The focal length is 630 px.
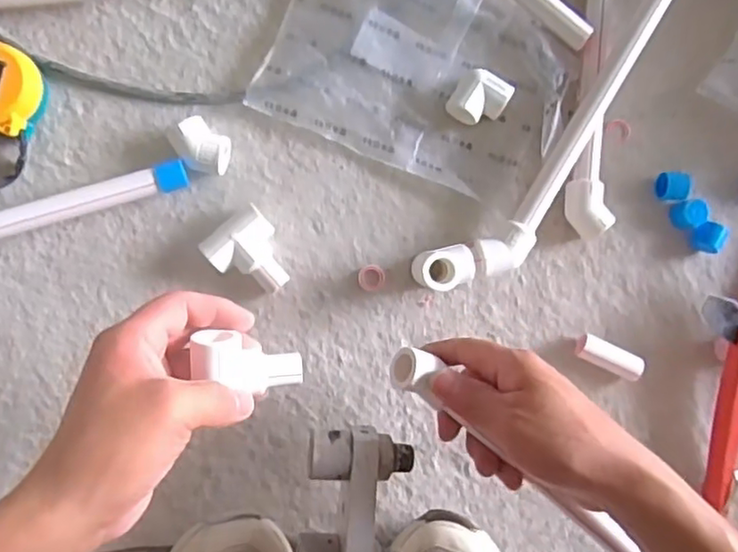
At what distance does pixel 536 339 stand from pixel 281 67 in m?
0.304

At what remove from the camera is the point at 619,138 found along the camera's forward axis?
53.7 centimetres

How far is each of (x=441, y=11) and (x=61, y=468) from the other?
42.3cm

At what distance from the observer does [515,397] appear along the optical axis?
1.264ft

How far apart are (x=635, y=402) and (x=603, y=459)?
0.192 m

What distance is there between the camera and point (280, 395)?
50.9 cm

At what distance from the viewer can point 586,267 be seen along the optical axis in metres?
0.535

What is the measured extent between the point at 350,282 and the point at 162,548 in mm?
257

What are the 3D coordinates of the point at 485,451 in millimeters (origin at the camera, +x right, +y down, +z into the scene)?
(79, 119, 429)

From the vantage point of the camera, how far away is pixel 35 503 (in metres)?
0.296

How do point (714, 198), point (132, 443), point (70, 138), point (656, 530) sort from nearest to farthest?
1. point (132, 443)
2. point (656, 530)
3. point (70, 138)
4. point (714, 198)

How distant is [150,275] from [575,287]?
0.349 meters

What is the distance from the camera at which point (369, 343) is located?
0.517 m

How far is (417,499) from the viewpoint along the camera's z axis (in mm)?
518

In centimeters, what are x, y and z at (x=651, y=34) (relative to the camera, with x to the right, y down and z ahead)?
(22.3, -19.1, 50.0)

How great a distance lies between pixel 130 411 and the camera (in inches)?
12.14

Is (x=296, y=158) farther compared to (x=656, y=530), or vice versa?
(x=296, y=158)

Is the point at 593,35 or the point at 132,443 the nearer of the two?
the point at 132,443

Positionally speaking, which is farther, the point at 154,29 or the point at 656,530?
the point at 154,29

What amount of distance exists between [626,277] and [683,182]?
90 millimetres

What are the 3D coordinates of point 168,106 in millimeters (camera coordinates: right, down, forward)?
(-160, -135, 504)

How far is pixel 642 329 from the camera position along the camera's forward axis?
0.533m

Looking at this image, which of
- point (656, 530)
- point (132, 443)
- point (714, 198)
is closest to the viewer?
point (132, 443)
